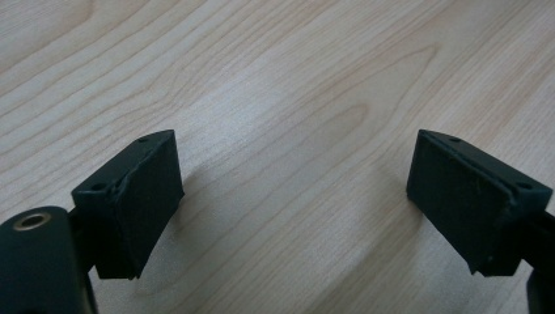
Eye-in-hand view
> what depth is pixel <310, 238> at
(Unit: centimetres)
10.1 centimetres or so.
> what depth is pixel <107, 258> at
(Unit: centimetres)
6.7 centimetres or so.
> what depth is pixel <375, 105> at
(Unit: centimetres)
12.3 centimetres or so.
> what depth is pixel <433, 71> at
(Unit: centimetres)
13.1 centimetres or so.
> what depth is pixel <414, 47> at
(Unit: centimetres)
13.6 centimetres or so.
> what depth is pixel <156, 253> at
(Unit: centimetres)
9.9 centimetres or so.
